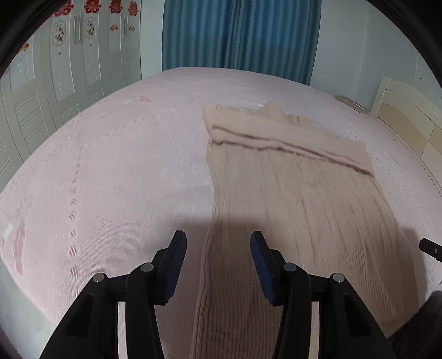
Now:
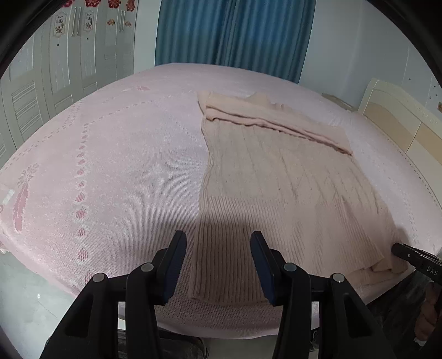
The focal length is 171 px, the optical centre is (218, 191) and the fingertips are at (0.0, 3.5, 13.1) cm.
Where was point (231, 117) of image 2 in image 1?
[241, 139]
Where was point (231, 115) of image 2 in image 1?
[241, 136]
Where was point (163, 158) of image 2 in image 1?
[160, 202]
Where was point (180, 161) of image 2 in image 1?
[179, 207]
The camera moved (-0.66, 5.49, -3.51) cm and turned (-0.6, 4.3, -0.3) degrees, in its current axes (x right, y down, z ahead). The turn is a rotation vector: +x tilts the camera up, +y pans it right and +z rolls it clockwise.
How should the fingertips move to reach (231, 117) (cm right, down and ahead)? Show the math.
Match in image 1: (241, 139)
Lens distortion: too large to triangulate
Estimated depth ≈ 31.4 cm
Right of the camera ≈ 2.5 cm
Down from the camera ≈ -14.8 cm
From the fingertips = (right, down, depth) − fingertips = (2.5, -14.8, 31.4) − (0.0, 3.5, 13.1) = (2.5, -18.3, 18.3) cm
Between the fingers? no
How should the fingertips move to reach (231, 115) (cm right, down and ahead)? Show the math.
Match in image 1: (241, 136)
Lens distortion: too large to triangulate
Estimated depth ≈ 31.7 cm
Right of the camera ≈ 2.5 cm
Down from the camera ≈ -15.3 cm
From the fingertips = (right, down, depth) − fingertips = (2.5, -15.3, 31.7) − (0.0, 3.5, 13.1) = (2.5, -18.8, 18.6) cm
Between the fingers? no
